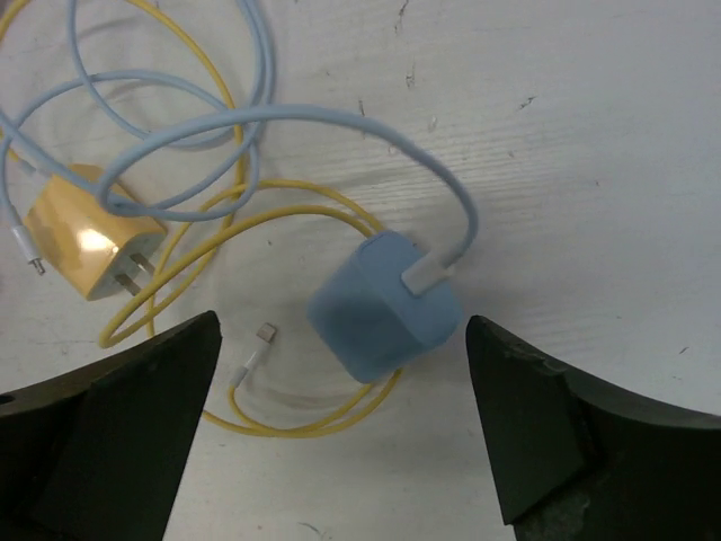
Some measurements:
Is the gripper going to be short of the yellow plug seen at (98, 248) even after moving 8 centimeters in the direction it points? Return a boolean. false
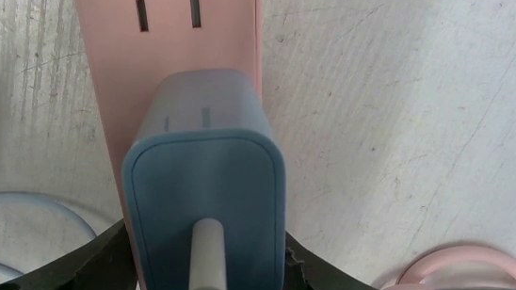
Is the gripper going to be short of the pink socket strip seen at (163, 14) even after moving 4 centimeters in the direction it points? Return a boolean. false
